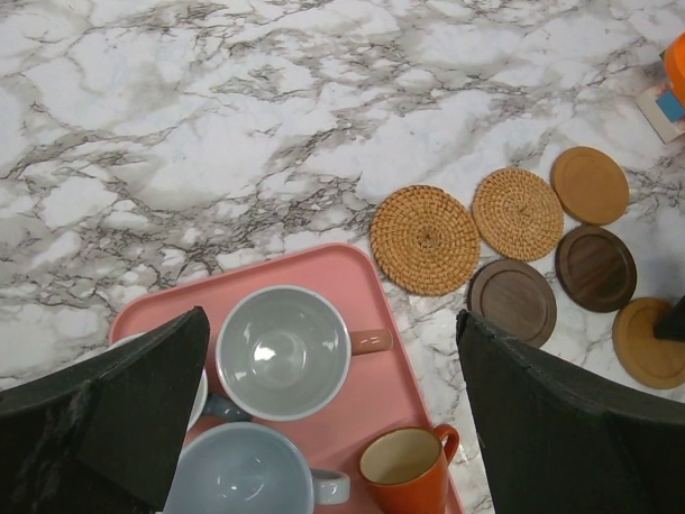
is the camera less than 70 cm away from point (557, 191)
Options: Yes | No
Yes
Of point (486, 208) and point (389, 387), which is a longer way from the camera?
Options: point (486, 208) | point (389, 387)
point (486, 208)
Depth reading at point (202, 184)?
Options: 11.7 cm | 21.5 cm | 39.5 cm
39.5 cm
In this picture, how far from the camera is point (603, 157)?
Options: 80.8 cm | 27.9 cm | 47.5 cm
47.5 cm
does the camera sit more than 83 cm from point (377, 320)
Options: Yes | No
No
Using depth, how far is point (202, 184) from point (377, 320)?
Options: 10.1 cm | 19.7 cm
19.7 cm
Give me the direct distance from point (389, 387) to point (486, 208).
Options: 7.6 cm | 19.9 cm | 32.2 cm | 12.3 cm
19.9 cm
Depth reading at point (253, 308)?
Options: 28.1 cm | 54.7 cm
28.1 cm
